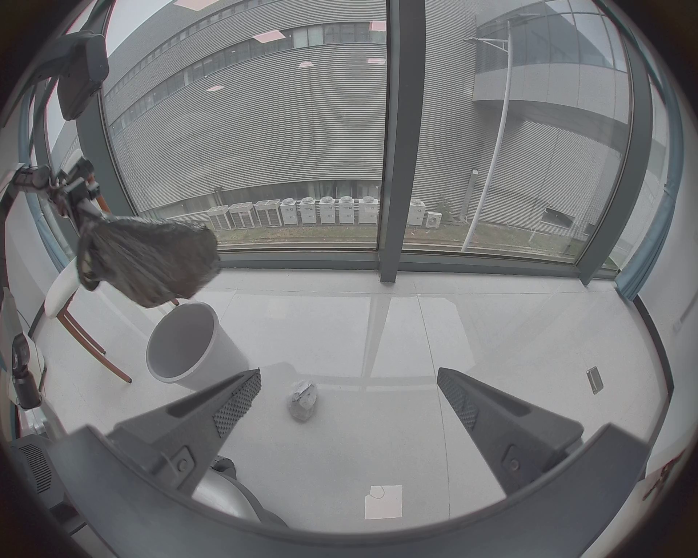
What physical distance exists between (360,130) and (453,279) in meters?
0.701

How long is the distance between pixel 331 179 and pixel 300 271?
411 mm

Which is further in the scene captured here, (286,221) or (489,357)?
(286,221)

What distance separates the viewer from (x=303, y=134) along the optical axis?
538 mm

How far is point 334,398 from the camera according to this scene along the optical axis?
46.9cm

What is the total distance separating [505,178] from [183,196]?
56.36 inches

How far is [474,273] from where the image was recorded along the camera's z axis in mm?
810

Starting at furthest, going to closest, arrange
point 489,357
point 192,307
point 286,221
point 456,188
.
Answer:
point 286,221, point 456,188, point 489,357, point 192,307

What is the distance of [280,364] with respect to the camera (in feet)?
1.766

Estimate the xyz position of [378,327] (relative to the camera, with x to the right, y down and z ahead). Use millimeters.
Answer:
(100, 160, 630)

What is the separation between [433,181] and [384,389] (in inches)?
28.73

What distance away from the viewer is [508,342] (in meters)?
0.547

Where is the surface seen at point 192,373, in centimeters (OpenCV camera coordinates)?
(-34.1, 20.4, 31.1)

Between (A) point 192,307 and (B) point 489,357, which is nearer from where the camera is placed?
(A) point 192,307

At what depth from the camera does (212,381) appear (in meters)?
0.366

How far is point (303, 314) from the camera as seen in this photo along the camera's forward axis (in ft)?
2.206

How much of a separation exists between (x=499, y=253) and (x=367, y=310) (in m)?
0.772

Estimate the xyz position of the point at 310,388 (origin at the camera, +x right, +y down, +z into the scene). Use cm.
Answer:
(-10.3, 28.4, 45.1)

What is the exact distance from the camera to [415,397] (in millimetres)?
461

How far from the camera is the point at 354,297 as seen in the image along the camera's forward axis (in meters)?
0.724

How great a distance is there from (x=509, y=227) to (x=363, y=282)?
2.503 feet

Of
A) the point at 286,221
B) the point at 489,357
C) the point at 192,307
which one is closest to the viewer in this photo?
the point at 192,307
